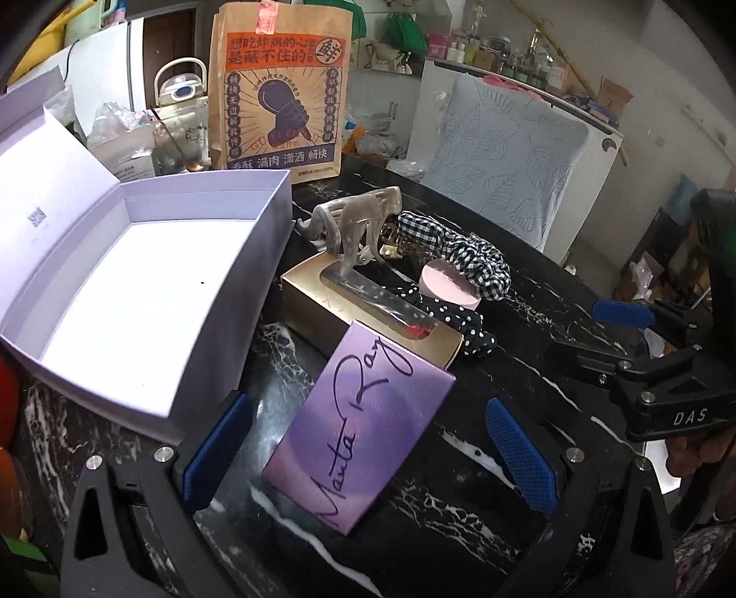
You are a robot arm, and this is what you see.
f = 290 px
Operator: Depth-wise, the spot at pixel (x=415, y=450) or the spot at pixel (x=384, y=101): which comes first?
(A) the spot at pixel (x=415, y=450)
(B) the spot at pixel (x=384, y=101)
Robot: (A) the spot at pixel (x=415, y=450)
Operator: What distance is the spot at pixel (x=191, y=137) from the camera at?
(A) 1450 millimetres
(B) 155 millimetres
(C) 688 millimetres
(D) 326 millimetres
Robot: (D) 326 millimetres
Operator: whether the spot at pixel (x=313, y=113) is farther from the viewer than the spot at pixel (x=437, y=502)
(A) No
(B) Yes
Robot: (B) Yes
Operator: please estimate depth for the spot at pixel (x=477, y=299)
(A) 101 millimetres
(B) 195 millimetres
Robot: (B) 195 millimetres
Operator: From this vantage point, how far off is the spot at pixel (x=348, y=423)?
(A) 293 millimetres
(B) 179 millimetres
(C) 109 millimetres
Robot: (C) 109 millimetres
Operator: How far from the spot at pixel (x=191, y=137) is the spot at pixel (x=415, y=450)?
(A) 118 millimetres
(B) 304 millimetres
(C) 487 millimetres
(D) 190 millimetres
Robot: (C) 487 millimetres
